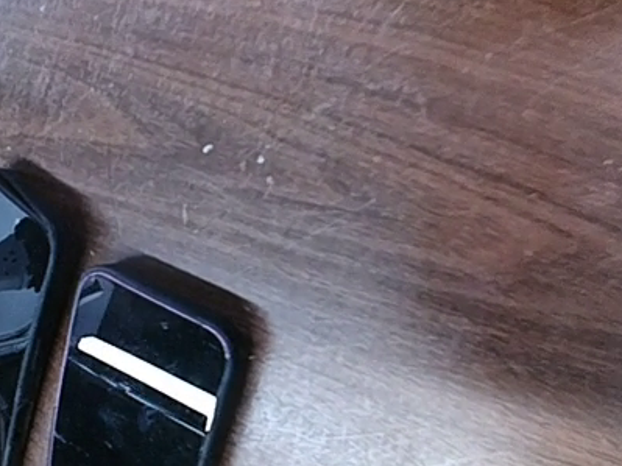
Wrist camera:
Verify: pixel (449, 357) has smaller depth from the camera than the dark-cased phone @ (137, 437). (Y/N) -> Y
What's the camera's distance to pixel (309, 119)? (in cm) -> Somewhere near 17.0 cm.
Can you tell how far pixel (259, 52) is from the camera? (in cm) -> Estimated at 17.7 cm.
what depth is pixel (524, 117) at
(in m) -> I'd estimate 0.146 m.
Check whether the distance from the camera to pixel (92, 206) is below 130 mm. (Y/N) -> N
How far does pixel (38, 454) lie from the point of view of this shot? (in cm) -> I'd say 21.6 cm.
